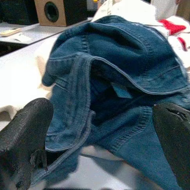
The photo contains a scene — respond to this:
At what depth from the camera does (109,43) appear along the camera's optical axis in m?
0.220

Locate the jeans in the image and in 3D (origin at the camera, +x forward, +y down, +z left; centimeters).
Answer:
[118, 79], at (18.5, -1.7, -2.7)

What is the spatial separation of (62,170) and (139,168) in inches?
3.36

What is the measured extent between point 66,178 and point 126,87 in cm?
14.1

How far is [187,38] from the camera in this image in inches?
17.30

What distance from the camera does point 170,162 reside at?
0.083 m

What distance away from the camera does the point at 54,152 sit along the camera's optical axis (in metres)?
0.172

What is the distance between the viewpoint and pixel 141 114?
20.7 centimetres

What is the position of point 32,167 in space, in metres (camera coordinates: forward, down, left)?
(0.073, 0.034, 0.029)

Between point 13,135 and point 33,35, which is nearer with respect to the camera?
point 13,135

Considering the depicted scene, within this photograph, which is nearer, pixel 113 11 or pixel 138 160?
pixel 138 160

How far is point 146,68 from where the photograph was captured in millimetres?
222

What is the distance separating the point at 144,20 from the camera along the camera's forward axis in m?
0.334

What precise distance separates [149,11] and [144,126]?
0.291m

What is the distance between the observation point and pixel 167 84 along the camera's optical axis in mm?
220

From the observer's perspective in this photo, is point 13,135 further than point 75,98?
No

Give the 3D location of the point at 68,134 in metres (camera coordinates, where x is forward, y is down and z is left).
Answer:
(0.190, 0.047, 0.032)

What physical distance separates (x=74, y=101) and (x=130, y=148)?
8.6 centimetres
